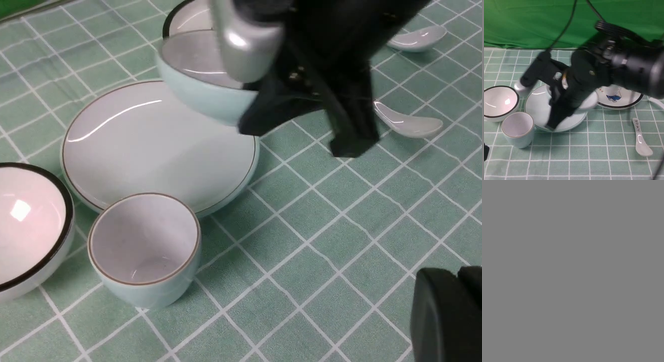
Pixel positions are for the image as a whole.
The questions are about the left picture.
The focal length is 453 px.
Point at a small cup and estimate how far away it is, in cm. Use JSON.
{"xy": [144, 246], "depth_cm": 36.4}
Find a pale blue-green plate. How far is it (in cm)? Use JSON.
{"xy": [144, 145], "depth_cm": 44.3}
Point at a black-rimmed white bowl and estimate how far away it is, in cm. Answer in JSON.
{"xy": [4, 231], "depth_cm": 35.5}
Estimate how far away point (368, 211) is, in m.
0.429
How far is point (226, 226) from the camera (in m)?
0.404
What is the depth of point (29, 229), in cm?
35.1
